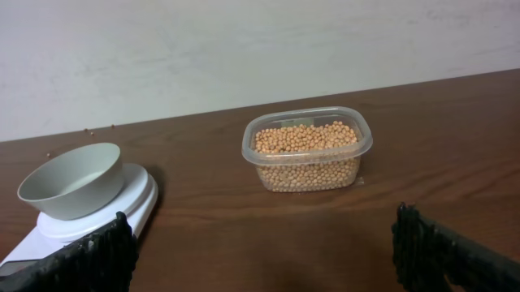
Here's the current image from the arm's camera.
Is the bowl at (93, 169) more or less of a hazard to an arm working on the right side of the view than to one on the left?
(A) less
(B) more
A
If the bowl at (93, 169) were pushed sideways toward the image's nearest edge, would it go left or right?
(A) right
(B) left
B
